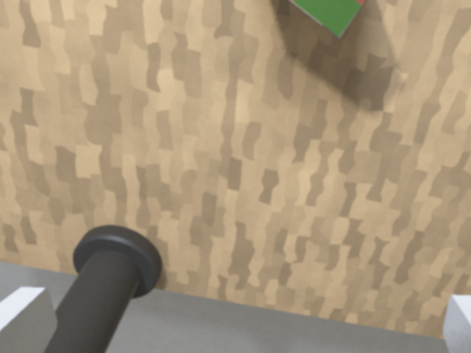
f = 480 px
How far does point x=164, y=227 sit to either side of the jaws? Report lengths in cm.
=> left: 12.5
How far does point x=403, y=186 sit to either side of the jaws? Report lengths in cm.
=> right: 10.9
How much reach is still needed along the approach axis to get level with point x=403, y=186? Report lengths in cm.
=> 31.2
how far do I still have to push forward to be even with point x=164, y=227
Report lengths in cm.
=> 33.6
